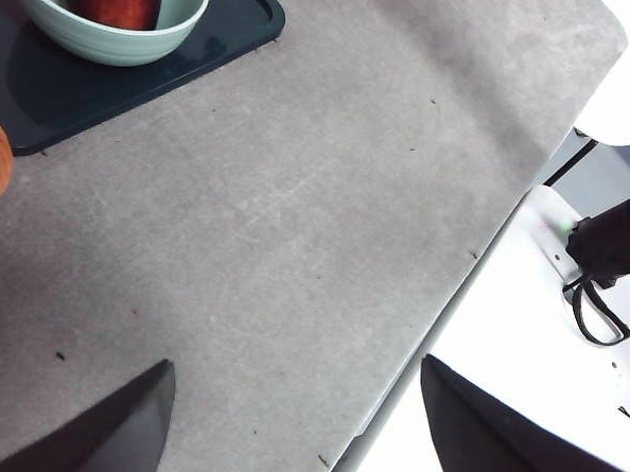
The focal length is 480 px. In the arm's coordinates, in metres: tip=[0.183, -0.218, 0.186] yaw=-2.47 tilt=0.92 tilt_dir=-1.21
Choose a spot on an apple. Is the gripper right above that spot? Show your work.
Apple: at (125, 16)
Where the gripper would land: (186, 451)
Offset right in the picture ≈ -0.076 m
Offset up in the picture ≈ 0.244 m
Picture right, in the arm's axes = (cos(yaw), sin(yaw)) = (cos(-2.47), sin(-2.47)) = (-0.783, -0.622)
Picture up, in the arm's axes = (-sin(yaw), cos(yaw)) = (0.622, -0.783)
Move = offset right * picture right + offset up * picture up = -0.076 * (-0.783, -0.622) + 0.244 * (0.622, -0.783) = (0.211, -0.144) m
New position = tip + move = (0.183, -0.218) + (0.211, -0.144) = (0.394, -0.362) m
Length of the move = sqrt(0.211^2 + (-0.144)^2) = 0.255 m
Lined up (within 0.02 m)? 0.255 >= 0.02, so no
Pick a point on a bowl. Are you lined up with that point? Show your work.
Bowl: at (99, 42)
Where the gripper would land: (186, 451)
Offset right in the picture ≈ -0.084 m
Offset up in the picture ≈ 0.209 m
Picture right, in the arm's axes = (cos(yaw), sin(yaw)) = (cos(-2.47), sin(-2.47)) = (-0.783, -0.622)
Picture up, in the arm's axes = (-sin(yaw), cos(yaw)) = (0.622, -0.783)
Move = offset right * picture right + offset up * picture up = -0.084 * (-0.783, -0.622) + 0.209 * (0.622, -0.783) = (0.196, -0.111) m
New position = tip + move = (0.183, -0.218) + (0.196, -0.111) = (0.379, -0.329) m
Length of the move = sqrt(0.196^2 + (-0.111)^2) = 0.225 m
Lined up (within 0.02 m)? 0.225 >= 0.02, so no
